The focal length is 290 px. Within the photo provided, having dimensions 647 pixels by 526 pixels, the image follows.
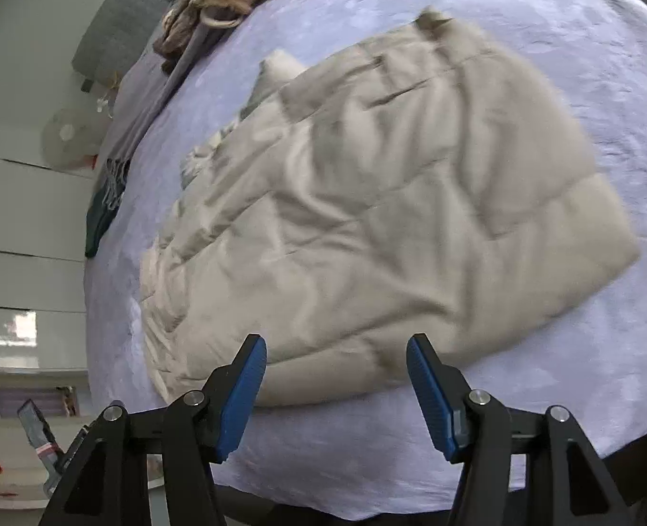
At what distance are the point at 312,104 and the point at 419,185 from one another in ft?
0.448

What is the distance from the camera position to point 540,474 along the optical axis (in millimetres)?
44

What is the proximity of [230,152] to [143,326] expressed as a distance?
1.119 ft

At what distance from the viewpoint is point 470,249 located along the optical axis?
13.8 cm

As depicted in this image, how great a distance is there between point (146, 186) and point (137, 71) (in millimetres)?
1052

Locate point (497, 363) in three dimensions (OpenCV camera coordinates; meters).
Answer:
(0.113, 0.066, 0.159)

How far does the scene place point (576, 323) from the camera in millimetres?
135

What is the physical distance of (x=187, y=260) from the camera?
0.984ft

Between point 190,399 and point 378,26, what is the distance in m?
0.389

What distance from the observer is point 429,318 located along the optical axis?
0.481ft

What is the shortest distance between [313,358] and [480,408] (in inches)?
5.29

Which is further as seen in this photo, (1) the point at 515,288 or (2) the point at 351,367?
(2) the point at 351,367

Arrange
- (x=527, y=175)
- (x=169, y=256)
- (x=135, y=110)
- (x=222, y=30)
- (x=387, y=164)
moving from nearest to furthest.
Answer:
(x=527, y=175), (x=387, y=164), (x=169, y=256), (x=222, y=30), (x=135, y=110)

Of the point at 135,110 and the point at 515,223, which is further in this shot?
the point at 135,110

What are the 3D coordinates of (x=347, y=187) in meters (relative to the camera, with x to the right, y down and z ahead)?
(0.015, -0.049, 0.187)

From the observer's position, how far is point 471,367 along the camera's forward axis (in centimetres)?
16.7

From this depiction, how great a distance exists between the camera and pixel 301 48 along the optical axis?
0.343 meters

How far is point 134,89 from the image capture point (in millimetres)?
985

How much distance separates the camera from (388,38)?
0.669ft

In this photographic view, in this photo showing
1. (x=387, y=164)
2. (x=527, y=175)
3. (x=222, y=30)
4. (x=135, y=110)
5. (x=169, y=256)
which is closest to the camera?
(x=527, y=175)

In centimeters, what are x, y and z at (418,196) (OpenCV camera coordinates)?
(5.4, -3.8, 15.9)

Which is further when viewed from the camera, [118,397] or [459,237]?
[118,397]
